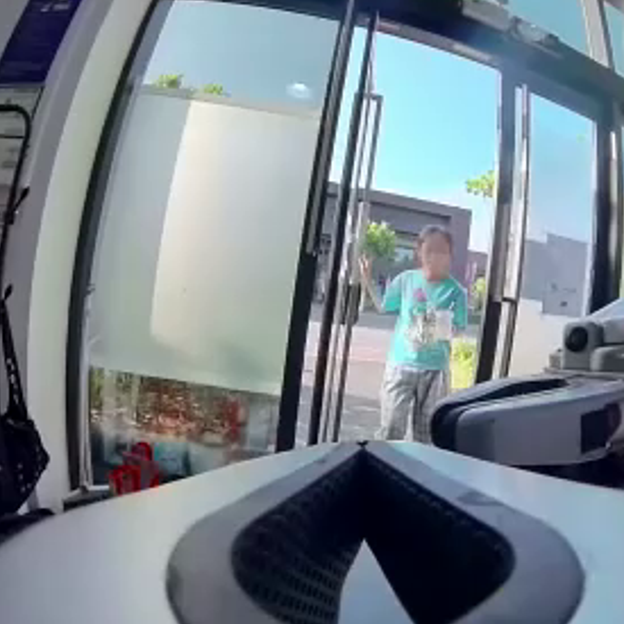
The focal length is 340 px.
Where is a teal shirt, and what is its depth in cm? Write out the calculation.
Pixel: (416, 346)
Endpoints: (425, 282), (425, 368)
Size in the image = 368 - 282 = 86 px
Physical size ≈ 38.9 cm
Distance from the camera = focal length * physical size / size in the image = 340 * 38.9 / 86 = 153.8 cm
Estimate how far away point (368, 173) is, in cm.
146.1
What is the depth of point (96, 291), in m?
1.27
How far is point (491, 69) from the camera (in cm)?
159.4
